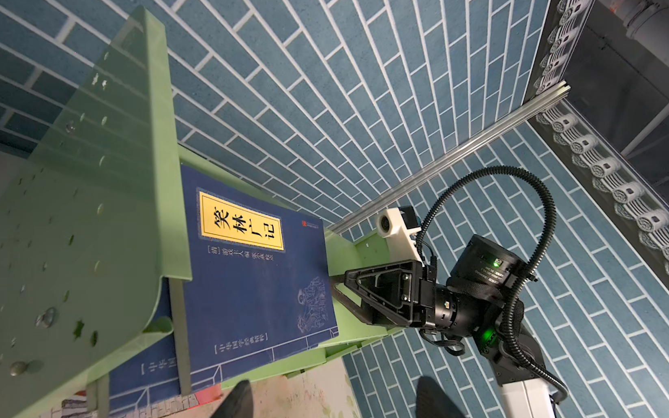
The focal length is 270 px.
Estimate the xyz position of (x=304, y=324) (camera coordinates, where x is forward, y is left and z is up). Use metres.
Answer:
(0.251, 0.029, -0.102)

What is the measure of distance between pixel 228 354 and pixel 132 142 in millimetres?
130

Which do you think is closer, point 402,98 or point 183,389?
point 183,389

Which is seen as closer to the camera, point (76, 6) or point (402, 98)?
point (76, 6)

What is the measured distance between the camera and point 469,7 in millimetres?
520

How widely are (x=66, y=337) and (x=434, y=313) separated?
0.915 feet

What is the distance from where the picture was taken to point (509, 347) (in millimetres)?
293

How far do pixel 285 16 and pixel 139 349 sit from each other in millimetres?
442

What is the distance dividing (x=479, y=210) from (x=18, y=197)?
955mm

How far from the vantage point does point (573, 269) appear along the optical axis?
0.711m

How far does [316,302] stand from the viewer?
0.277 metres

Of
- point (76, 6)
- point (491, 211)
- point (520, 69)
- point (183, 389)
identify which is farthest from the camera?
point (491, 211)

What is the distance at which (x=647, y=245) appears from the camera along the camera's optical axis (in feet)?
2.161

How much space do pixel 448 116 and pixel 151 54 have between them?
2.435 feet

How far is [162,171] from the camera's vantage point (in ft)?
0.403

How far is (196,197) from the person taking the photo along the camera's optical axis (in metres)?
0.202

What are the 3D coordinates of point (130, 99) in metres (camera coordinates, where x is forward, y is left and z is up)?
(0.155, 0.112, 0.056)

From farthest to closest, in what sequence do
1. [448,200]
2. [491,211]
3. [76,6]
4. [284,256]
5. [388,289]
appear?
[448,200] → [491,211] → [76,6] → [388,289] → [284,256]

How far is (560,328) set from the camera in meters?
0.692

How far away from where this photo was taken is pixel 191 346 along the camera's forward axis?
0.513ft

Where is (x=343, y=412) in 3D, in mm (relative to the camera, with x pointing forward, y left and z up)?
(738, -26, -543)

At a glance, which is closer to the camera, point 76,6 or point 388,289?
point 388,289

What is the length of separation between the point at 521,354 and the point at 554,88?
0.837m
